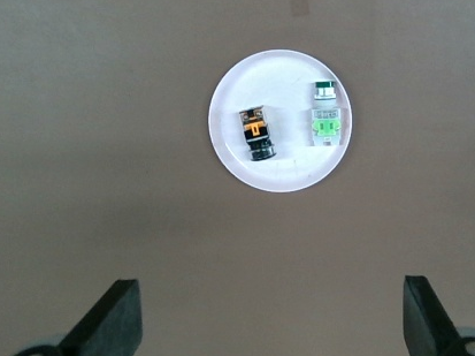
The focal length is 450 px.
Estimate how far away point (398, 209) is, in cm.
60.6
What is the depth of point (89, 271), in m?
0.611
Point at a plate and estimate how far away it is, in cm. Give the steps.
Position in the image: (276, 82)
Endpoints: (230, 70), (330, 171)
Apparent span = √((330 − 230)² + (171 − 70)²) = 142 px
Actual span ≈ 18.6 cm
Depth = focal length × actual span ÷ apparent span = 450 × 18.6 ÷ 142 = 58.9 cm
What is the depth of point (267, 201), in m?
0.603
